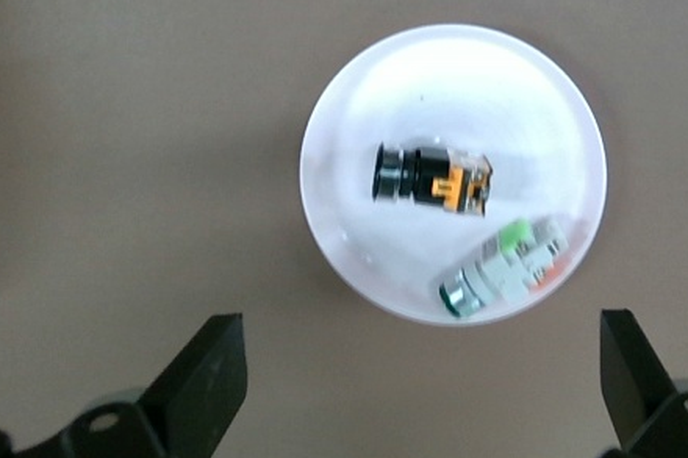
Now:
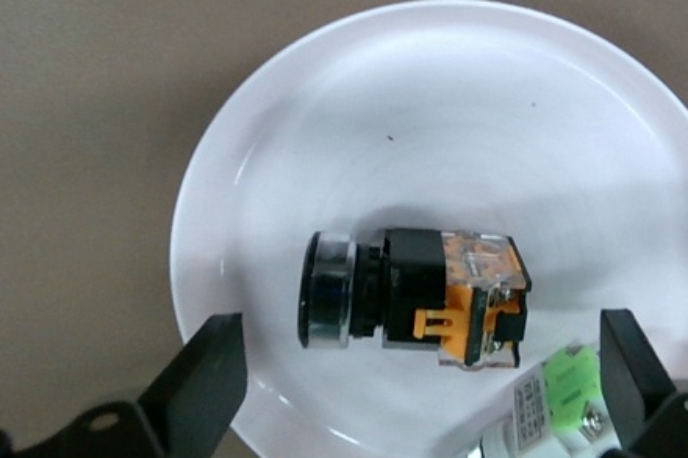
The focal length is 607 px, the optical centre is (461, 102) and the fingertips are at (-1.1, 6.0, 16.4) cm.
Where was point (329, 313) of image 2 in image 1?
[389, 181]
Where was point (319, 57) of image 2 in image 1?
[385, 54]
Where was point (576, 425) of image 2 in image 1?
[512, 247]
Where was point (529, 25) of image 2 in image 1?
[499, 41]
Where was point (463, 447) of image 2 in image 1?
[452, 274]
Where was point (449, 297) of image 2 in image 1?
[451, 175]
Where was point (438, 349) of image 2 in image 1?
[443, 203]
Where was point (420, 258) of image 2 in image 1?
[436, 157]
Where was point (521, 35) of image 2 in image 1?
[495, 46]
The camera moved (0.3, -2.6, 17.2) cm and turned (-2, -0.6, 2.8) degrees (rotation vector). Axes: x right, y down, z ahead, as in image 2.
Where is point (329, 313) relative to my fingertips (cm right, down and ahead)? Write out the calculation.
Match in image 1: (389, 181)
Lens distortion: small
With the camera's turn undone = (389, 181) rotated by (2, 0.6, -2.8) degrees = (399, 163)
Shift in y = 163 - 313 = -150 px
Pixels from centre = 163 - 102 = 61 px
Depth = (focal length * move down - pixels from centre * move ahead) / shift = (607 * (-2.6) - 61 * 17.2) / (-150) = (-1578.2 - 1049.2) / (-150) = -2627.4 / (-150) = 17.5 cm
Right of the camera = (x - centre x) * depth / focal length = (329 - 461) * 17.5 / 607 = -3.8 cm
Down from the camera = (y - centre y) * depth / focal length = (313 - 102) * 17.5 / 607 = 6.1 cm
Offset = (right, down, depth) - fingertips = (-3.8, 6.1, 17.5) - (-1.1, 6.0, 16.4) = (-2.7, 0.1, 1.1) cm
If I closed now, would that point be between the fingertips? maybe
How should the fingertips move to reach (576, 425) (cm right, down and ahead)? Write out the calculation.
Match in image 1: (512, 247)
Lens distortion: small
With the camera's turn undone = (512, 247) rotated by (2, 0.6, -2.8) degrees = (524, 222)
Shift in y = 222 - 425 = -203 px
Pixels from centre = 222 - 102 = 120 px
Depth = (focal length * move down - pixels from centre * move ahead) / shift = (607 * (-2.6) - 120 * 17.2) / (-203) = (-1578.2 - 2064) / (-203) = -3642.2 / (-203) = 17.9 cm
Right of the camera = (x - centre x) * depth / focal length = (576 - 461) * 17.9 / 607 = 3.4 cm
Down from the camera = (y - centre y) * depth / focal length = (425 - 102) * 17.9 / 607 = 9.5 cm
Offset = (right, down, depth) - fingertips = (3.4, 9.5, 17.9) - (-1.1, 6.0, 16.4) = (4.5, 3.5, 1.5) cm
If I closed now, would that point be between the fingertips? no
